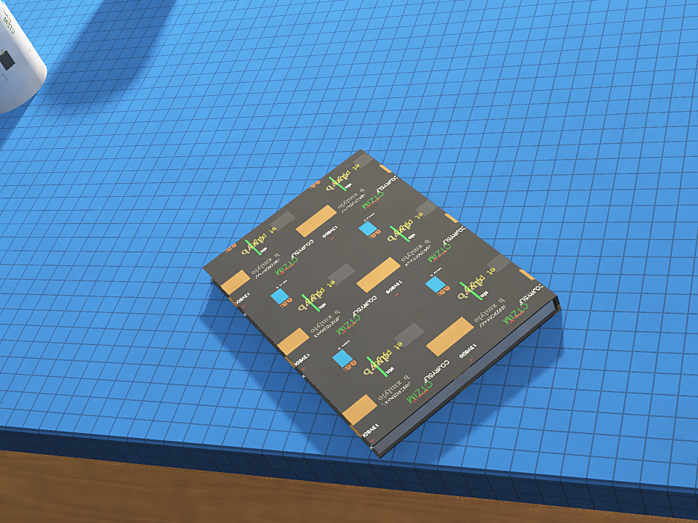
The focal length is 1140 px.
Distance from camera to the book seen at (379,298): does it exceed 140 cm?
no

Estimate the camera's range to the point at (273,297).
roughly 66.6 cm

Need depth of the point at (359,219) from the camera.
roughly 68.6 cm

Could you figure out which of the point at (352,293) and the point at (286,94) is farther away?
the point at (286,94)

Tell me how far into the scene the point at (331,311) sits, measured from the camera.
roughly 64.5 cm

Any idea how far the book seen at (379,298) is from the point at (273,297)?
roughly 6.7 cm

What distance is there between the point at (331,311) and the point at (359,219)?
roughly 7.0 cm

